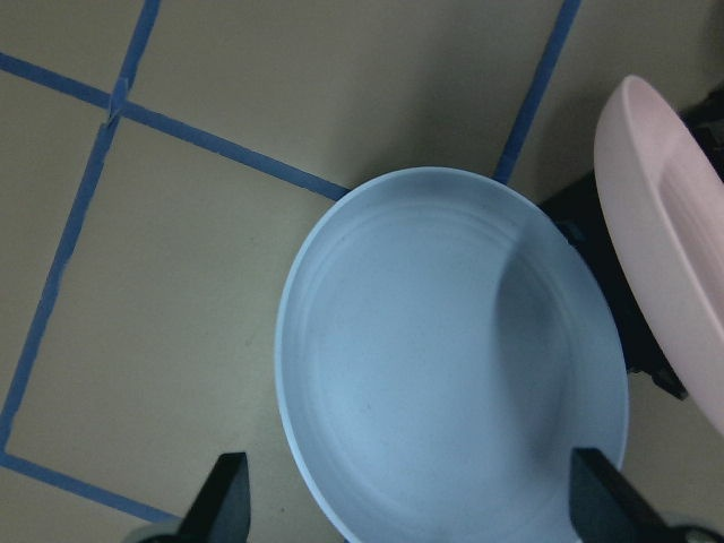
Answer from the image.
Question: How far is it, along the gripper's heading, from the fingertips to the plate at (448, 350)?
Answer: roughly 14.9 cm

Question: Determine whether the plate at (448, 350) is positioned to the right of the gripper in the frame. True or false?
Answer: true

